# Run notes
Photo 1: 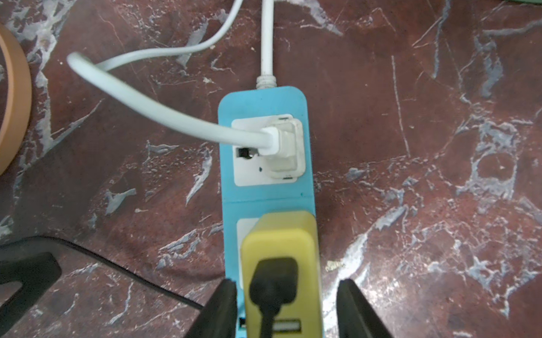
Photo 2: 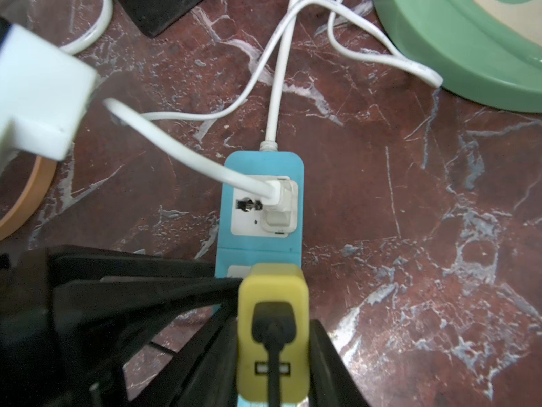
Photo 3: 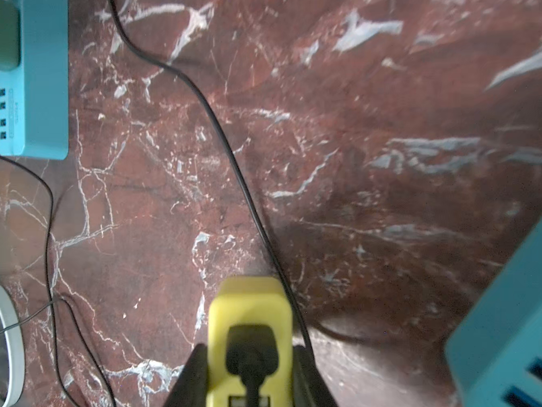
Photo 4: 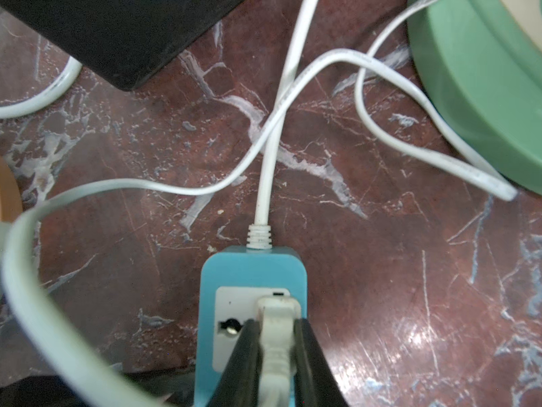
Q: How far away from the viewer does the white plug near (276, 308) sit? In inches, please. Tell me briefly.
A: Estimated at 4 inches.
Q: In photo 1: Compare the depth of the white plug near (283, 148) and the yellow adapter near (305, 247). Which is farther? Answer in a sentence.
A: It's the white plug.
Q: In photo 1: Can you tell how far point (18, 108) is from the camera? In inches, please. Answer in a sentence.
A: Its depth is about 7 inches.
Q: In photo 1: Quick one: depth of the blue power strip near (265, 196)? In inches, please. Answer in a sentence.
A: That's 5 inches.
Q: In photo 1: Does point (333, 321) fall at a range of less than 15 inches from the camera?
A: Yes
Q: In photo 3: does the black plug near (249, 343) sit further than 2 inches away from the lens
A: Yes
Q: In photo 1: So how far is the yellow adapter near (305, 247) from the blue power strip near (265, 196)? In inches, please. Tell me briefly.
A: Roughly 2 inches in a straight line.
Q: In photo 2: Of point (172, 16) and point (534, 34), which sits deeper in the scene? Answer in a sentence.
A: Point (172, 16) is farther.
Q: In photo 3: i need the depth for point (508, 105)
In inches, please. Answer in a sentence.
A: It's about 4 inches away.
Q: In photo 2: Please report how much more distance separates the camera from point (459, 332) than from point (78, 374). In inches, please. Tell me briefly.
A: by 3 inches
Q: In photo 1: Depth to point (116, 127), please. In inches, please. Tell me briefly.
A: Roughly 7 inches.
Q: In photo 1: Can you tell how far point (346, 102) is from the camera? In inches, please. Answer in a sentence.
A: Its depth is about 6 inches.
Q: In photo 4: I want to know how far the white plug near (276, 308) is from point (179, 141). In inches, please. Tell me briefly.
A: 5 inches
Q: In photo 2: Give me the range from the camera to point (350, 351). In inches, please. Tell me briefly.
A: 6 inches or so.
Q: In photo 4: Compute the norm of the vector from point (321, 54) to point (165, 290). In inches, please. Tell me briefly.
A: 7 inches or so.
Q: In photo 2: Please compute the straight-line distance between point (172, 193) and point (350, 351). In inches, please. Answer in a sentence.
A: That's roughly 6 inches.
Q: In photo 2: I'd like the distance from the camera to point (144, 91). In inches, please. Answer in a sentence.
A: Its depth is about 7 inches.
